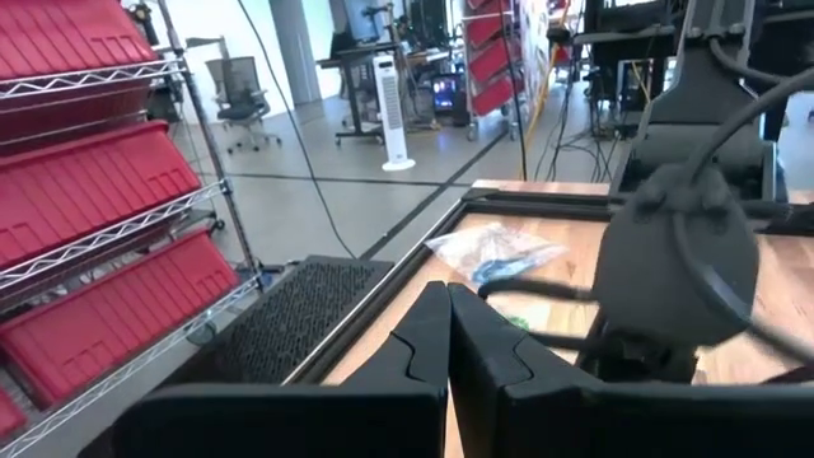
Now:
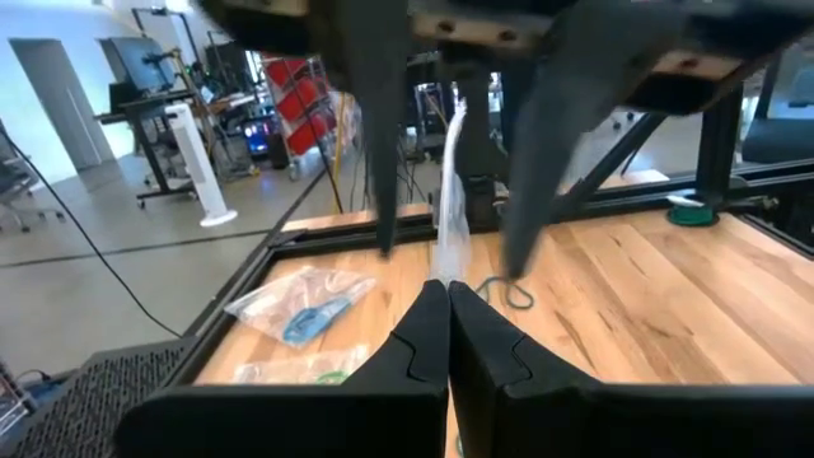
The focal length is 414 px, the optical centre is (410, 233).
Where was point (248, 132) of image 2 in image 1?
[436, 88]
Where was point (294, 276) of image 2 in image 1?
[484, 229]
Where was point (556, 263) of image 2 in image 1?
[774, 278]
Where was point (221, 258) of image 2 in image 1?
[395, 201]
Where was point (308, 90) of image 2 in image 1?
[503, 52]
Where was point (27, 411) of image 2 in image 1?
[257, 285]
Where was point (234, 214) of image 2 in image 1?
[412, 163]
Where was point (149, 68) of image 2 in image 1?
[365, 20]
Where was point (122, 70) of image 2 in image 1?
[344, 21]
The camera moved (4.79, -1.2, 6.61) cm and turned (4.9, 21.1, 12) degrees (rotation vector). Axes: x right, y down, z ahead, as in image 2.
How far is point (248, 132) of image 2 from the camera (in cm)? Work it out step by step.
In image 1: (436, 88)
Lens distortion: small
Corrected for the turn = (436, 88) rotated by (-4.9, -21.1, -12) degrees = (253, 134)
Shift in x = 253 − 248 = 5 px, too small to triangulate
Estimated depth ≈ 458.2 cm
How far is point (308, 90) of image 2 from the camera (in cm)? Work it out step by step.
In image 1: (503, 52)
Lens distortion: small
Corrected for the turn = (503, 52) rotated by (-4.9, -21.1, -12) degrees = (314, 94)
Shift in x = 314 − 308 = 6 px, too small to triangulate
Estimated depth ≈ 357.3 cm
